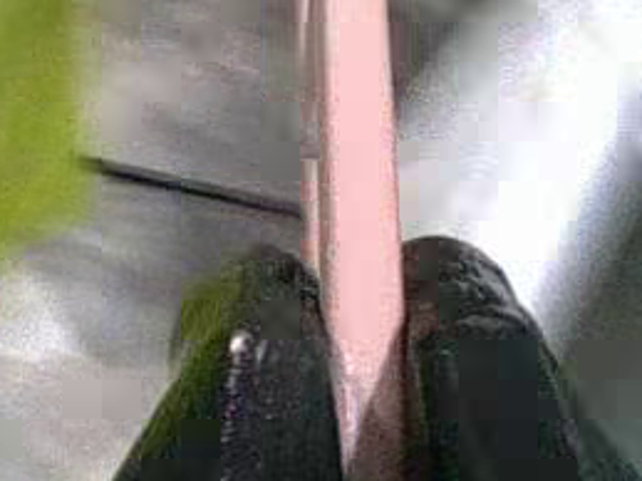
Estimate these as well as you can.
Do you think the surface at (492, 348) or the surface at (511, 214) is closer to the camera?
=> The surface at (492, 348).
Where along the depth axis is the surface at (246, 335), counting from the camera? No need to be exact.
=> 71 mm.
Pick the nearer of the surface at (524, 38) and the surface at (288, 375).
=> The surface at (288, 375).
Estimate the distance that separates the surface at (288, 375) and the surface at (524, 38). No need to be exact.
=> 464 mm.
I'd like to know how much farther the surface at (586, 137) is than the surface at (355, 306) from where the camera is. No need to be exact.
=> 379 mm.
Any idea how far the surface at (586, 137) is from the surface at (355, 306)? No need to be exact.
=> 400 mm.
